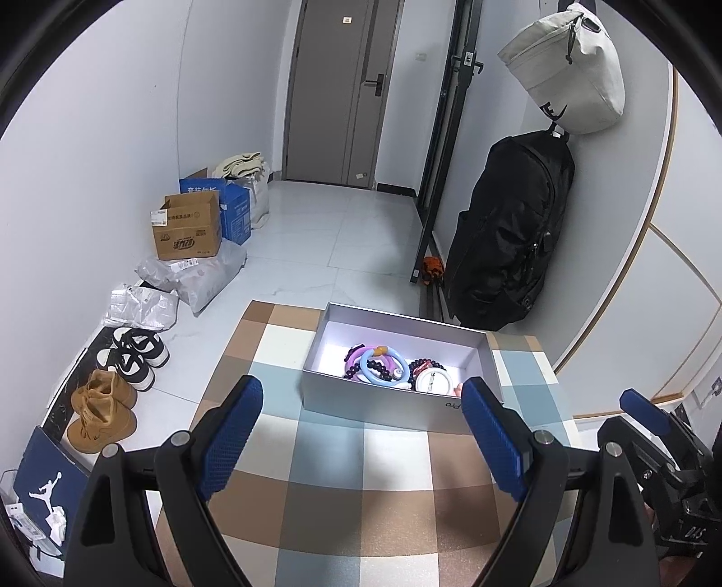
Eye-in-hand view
What's the front-to-back distance from the spot at pixel [303, 465] to the spot at pixel [441, 74], relative to the camera in cm? A rough figure will do. Spell it out.
Answer:
one hundred forty-one centimetres
Less than 20 centimetres from the camera: is that where the spot at pixel [257, 336] is? Return a boolean.
Answer:
false
What is the depth value of the spot at pixel [316, 205] in cm? A rough figure will do. Spell it out.
Answer:
one hundred eighty-seven centimetres
Tell me the distance from the viewpoint to the spot at pixel [169, 329]. Use cm. A rough figure will do. Spell it out.
Answer:
eighty-two centimetres
Which object has the greater depth, the spot at pixel [258, 249] or the spot at pixel [353, 142]?
Answer:
the spot at pixel [353, 142]
